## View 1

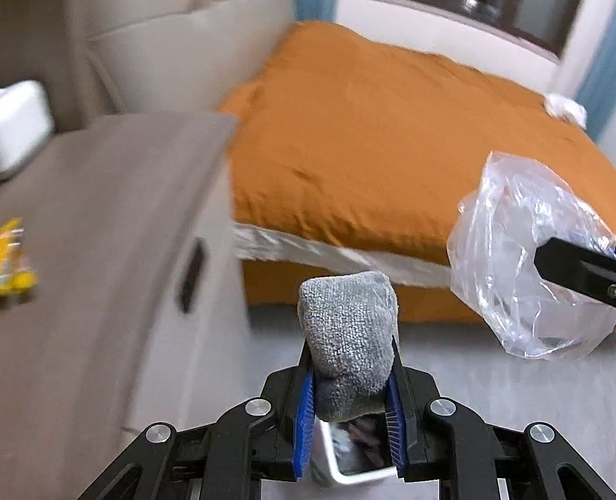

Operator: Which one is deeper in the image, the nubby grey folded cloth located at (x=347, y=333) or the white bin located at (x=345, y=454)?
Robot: the white bin
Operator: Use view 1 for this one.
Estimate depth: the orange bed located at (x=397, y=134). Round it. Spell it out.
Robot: ninety centimetres
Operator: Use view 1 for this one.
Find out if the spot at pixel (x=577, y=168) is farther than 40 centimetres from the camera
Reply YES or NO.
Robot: YES
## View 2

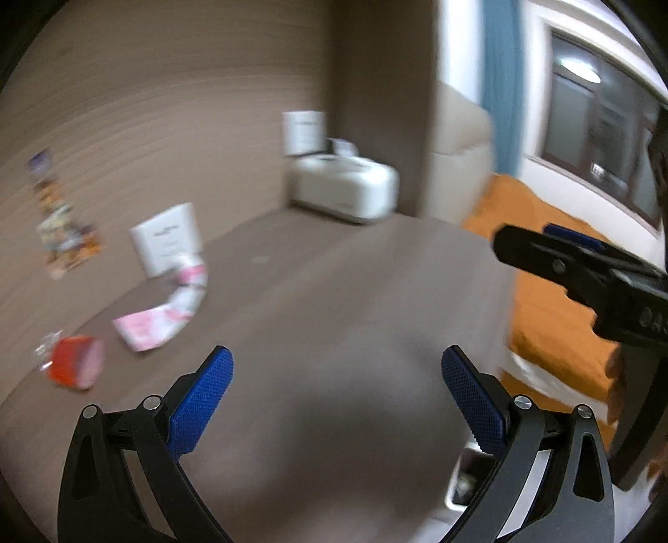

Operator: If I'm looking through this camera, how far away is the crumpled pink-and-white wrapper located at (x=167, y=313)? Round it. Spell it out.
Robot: twenty-five centimetres
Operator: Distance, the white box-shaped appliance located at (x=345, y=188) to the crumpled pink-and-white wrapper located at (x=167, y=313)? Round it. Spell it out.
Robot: thirty-two centimetres
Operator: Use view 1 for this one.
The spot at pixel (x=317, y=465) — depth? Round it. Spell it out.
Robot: sixty-nine centimetres
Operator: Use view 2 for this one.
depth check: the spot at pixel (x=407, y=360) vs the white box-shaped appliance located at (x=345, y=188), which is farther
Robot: the white box-shaped appliance located at (x=345, y=188)
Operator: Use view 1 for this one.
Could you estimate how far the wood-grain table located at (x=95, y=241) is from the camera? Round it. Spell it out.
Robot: twenty-one centimetres
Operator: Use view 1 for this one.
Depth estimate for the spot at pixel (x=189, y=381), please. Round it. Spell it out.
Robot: thirty-two centimetres
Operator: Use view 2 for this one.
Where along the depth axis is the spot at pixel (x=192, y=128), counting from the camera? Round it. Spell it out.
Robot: twenty-seven centimetres
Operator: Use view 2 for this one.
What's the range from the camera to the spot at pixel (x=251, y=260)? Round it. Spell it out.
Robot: thirty-five centimetres
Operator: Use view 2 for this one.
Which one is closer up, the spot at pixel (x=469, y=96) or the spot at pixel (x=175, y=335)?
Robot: the spot at pixel (x=175, y=335)
